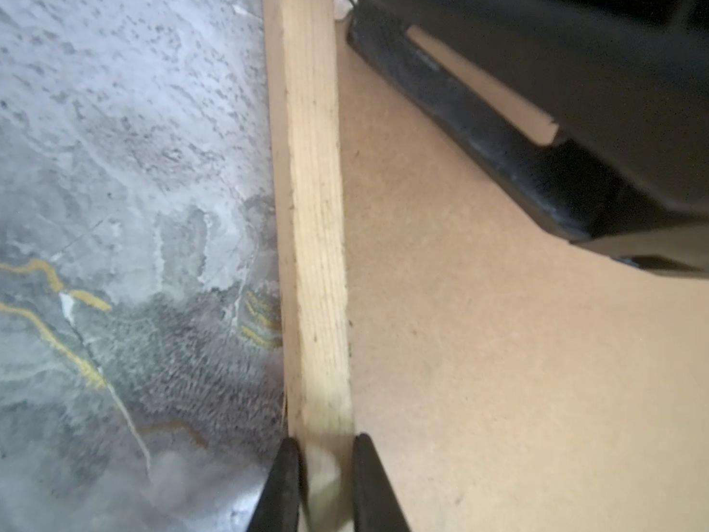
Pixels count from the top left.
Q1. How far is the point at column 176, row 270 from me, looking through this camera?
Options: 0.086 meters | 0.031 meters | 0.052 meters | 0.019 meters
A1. 0.086 meters

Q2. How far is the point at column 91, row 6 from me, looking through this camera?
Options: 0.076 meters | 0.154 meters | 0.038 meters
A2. 0.076 meters

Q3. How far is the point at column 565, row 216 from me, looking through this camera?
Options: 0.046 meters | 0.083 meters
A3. 0.083 meters

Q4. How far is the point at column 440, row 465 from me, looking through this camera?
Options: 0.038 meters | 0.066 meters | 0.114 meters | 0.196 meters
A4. 0.114 meters

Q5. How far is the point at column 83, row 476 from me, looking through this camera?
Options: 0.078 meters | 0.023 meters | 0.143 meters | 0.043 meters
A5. 0.078 meters

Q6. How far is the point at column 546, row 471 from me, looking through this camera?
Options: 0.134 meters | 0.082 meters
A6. 0.134 meters

